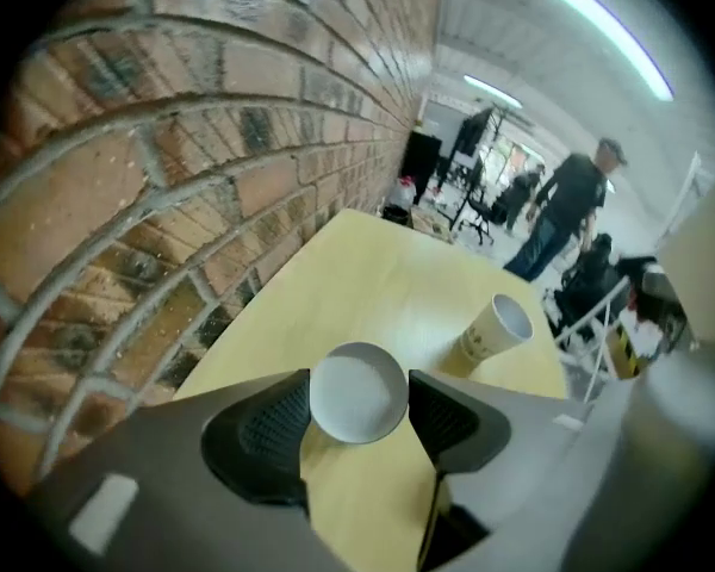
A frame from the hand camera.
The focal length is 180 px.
Tell me which of the point at (294,328) and the point at (217,246) sits nearer to the lens. -> The point at (217,246)
How far does the point at (347,297) lie from the point of view of this shot? -> 0.271 meters
the point at (429,360) vs the point at (278,266), which is further away -> The point at (278,266)
What distance separates the point at (312,125) from the camera? -> 0.205 meters
Please tell me the depth of the point at (330,126) as seen from the camera. -> 0.248 meters
What is the Euclidean distance between the point at (278,266) and the point at (429,360)? -> 0.269 meters
